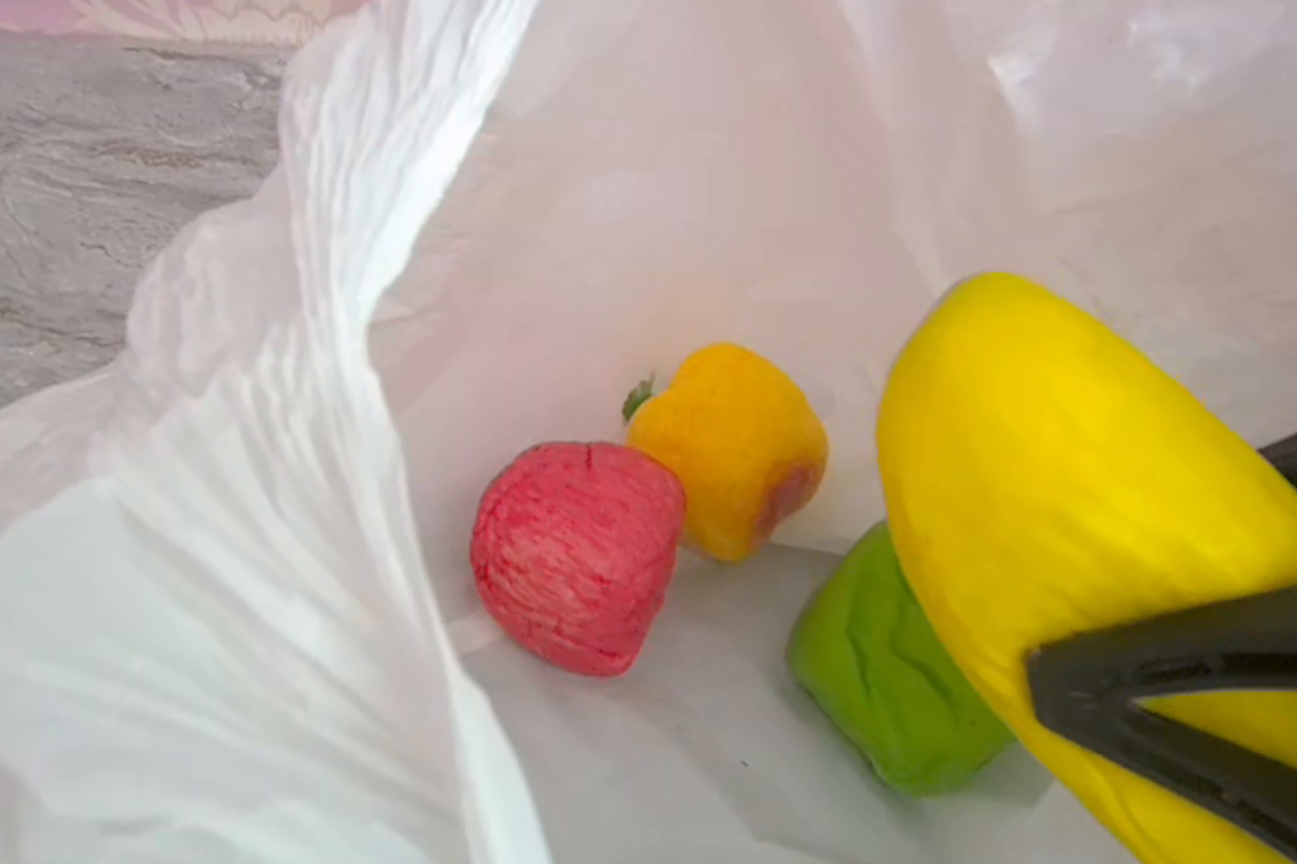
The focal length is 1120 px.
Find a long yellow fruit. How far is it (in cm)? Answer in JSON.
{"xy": [1081, 501], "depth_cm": 18.1}
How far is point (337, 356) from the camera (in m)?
0.110
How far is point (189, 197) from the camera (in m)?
0.509
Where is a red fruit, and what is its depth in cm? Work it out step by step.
Pixel: (574, 536)
Edge pixels: (537, 656), (607, 444)
Span in pixels = √((607 - 537)² + (656 - 444)²) = 223 px
True span ≈ 6.0 cm
Depth = focal length × true span / span in pixels = 1120 × 6.0 / 223 = 30.1 cm
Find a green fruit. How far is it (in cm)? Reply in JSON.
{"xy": [871, 659], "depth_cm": 32.3}
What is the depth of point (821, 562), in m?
0.382
